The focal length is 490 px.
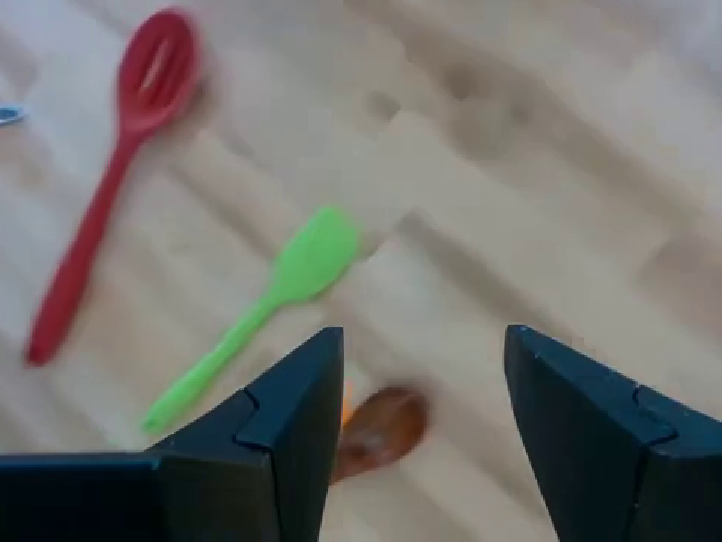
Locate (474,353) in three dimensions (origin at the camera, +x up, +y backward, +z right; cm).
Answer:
(-4.9, -29.4, 6.9)

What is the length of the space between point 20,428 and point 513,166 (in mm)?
404

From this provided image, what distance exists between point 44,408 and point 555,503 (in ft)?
1.326

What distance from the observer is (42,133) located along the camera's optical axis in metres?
0.373

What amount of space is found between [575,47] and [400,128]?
4.39 inches

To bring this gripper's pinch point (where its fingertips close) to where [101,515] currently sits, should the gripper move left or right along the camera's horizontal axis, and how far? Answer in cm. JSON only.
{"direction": "left", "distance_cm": 3.5}

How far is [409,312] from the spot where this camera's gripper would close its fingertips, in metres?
0.196

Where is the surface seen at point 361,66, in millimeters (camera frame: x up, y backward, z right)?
(129, -309, 1)

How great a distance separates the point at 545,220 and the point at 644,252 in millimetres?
57

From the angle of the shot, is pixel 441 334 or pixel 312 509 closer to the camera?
pixel 312 509

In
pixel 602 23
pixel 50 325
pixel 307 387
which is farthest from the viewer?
pixel 50 325

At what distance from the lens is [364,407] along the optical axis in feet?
1.021

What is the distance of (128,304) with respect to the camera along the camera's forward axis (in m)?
0.357

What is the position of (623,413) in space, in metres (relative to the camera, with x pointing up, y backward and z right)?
(-0.019, -0.065, 0.036)

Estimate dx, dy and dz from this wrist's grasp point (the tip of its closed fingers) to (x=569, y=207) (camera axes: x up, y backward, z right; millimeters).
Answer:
(55, -170, 105)

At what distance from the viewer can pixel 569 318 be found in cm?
27.9

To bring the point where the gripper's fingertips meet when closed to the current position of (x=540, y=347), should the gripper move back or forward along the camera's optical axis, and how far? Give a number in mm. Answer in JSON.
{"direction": "back", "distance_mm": 17}

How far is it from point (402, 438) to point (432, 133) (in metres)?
0.187

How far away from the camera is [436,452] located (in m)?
0.301

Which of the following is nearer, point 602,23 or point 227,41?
point 602,23

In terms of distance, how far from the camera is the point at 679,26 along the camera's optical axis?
26.1 cm

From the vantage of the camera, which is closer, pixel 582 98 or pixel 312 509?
pixel 312 509

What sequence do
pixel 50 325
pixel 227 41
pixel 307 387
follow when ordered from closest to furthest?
pixel 307 387, pixel 227 41, pixel 50 325

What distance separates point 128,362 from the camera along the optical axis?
14.08 inches

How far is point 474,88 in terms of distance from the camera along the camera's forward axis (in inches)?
11.46

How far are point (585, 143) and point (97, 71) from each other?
0.338 meters

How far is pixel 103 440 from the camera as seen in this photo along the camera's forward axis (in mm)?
365
